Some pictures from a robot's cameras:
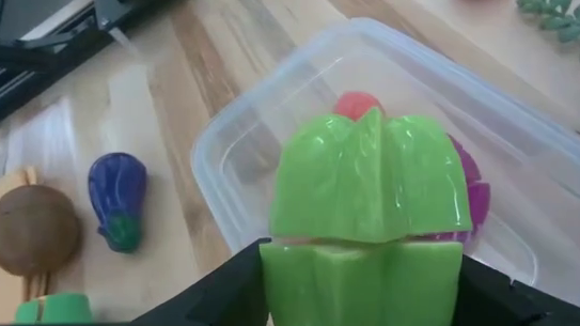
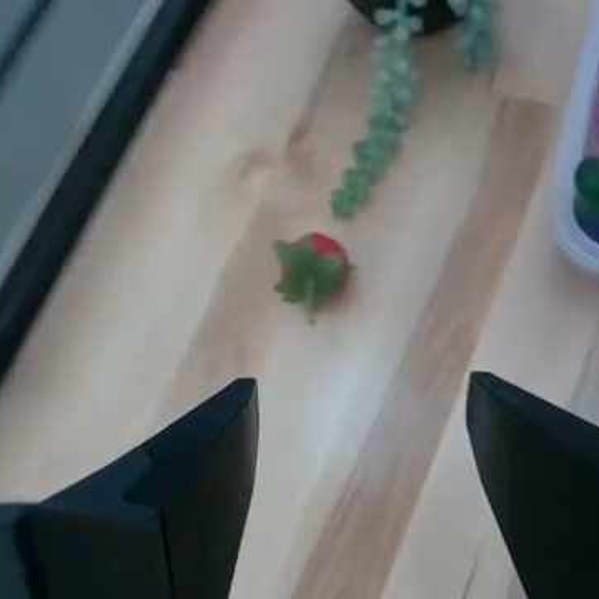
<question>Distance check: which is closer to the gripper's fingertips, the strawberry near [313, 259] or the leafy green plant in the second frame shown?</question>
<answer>strawberry</answer>
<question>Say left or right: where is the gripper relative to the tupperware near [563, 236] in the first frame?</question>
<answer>left</answer>
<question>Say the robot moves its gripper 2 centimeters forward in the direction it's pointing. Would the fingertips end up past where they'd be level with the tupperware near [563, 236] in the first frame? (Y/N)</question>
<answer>N.</answer>
